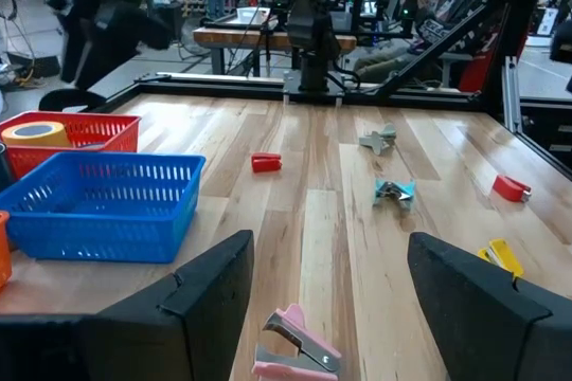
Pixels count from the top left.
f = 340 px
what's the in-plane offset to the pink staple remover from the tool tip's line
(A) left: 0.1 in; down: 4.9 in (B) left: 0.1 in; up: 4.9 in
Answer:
A
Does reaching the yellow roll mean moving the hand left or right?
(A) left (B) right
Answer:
A
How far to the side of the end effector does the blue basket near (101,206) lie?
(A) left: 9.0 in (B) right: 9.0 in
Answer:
A
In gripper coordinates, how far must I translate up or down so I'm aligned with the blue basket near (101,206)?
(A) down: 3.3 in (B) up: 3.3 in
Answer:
A
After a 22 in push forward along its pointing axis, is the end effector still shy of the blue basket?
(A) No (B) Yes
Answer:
A
